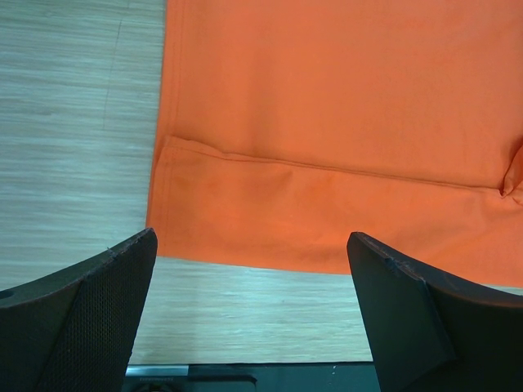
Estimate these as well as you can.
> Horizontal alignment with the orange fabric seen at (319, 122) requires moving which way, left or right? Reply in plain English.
In this image, the orange fabric seen at (319, 122) sits on the gripper's right.
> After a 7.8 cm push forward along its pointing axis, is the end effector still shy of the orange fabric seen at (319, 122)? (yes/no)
yes
